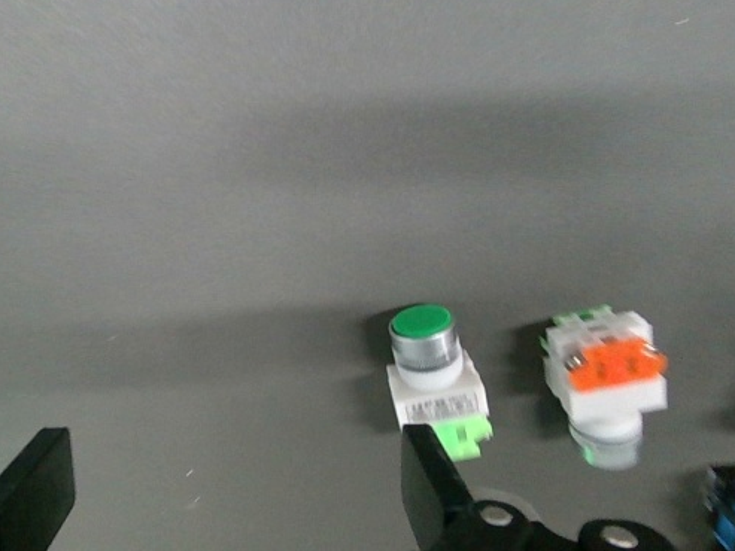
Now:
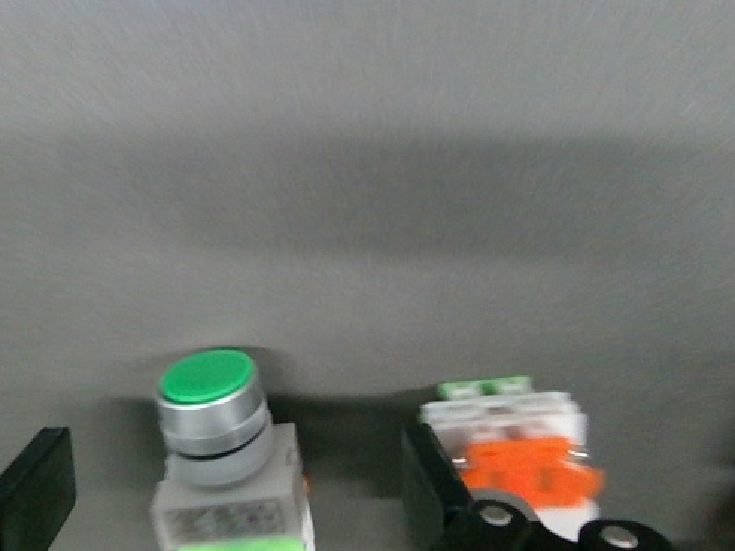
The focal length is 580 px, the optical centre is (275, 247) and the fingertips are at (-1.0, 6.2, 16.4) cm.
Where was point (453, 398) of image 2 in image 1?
[564, 324]
